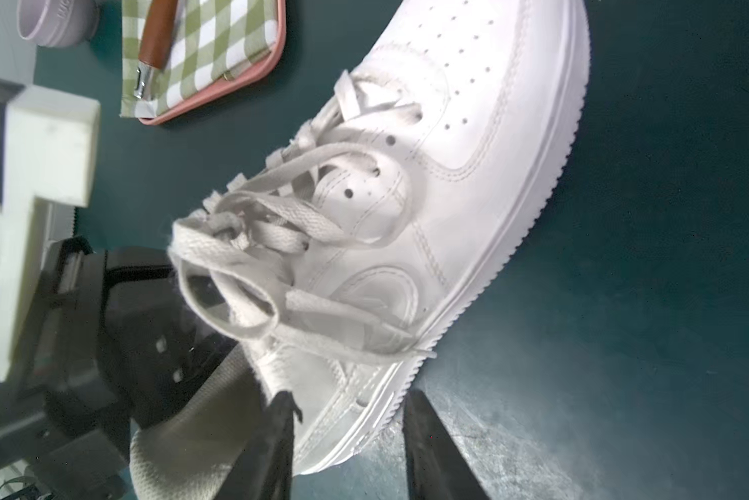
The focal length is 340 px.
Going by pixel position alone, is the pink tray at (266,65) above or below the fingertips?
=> above
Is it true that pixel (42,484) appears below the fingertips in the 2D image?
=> yes
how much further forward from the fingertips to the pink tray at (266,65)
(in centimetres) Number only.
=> 24.1
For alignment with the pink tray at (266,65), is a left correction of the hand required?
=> yes
